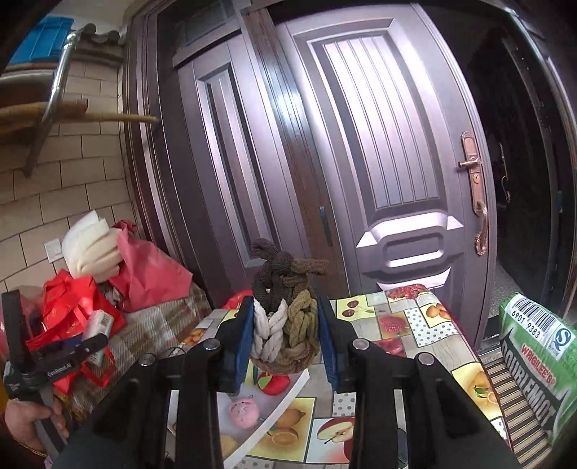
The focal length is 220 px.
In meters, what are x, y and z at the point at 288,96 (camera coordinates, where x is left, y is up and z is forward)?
(-0.008, 0.547, 0.697)

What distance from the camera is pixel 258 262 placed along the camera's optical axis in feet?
3.50

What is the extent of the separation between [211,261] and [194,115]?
76.0cm

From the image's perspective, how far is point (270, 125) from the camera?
0.84m

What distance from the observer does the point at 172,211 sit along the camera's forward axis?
2.975ft

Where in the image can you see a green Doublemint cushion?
(537, 364)

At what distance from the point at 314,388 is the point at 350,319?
10.36 inches

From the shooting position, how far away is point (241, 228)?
1038 mm

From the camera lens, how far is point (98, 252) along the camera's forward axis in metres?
0.58

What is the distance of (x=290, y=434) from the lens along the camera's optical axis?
30.2cm

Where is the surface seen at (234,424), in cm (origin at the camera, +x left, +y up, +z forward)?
(10.7, -37.0, 33.7)

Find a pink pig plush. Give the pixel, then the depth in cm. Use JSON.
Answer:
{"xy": [243, 411], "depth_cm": 33.2}

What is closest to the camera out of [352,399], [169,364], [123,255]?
[169,364]

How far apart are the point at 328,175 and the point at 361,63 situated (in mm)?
549

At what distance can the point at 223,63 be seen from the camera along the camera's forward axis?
2.653ft

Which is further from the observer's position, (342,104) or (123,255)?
(342,104)

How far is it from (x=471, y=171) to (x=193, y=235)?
126.5cm

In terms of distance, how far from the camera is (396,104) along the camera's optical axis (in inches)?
27.31

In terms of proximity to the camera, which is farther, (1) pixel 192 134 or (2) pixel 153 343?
(1) pixel 192 134
